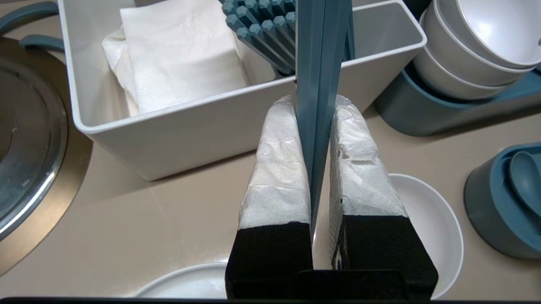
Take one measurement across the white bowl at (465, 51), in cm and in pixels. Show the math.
Actual size ≈ 9.9 cm
Endpoints: (420, 20), (510, 82)
Apparent size = √((510 − 420)² + (82 − 20)²) = 109 px
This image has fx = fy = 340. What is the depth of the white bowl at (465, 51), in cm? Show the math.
Distance = focal length × actual size / apparent size = 340 × 9.9 / 109 = 30.9 cm
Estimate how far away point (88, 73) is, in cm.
27.6
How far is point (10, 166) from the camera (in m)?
0.348
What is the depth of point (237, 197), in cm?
40.0
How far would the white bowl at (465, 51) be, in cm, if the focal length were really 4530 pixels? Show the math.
Distance = focal length × actual size / apparent size = 4530 × 9.9 / 109 = 411.4 cm
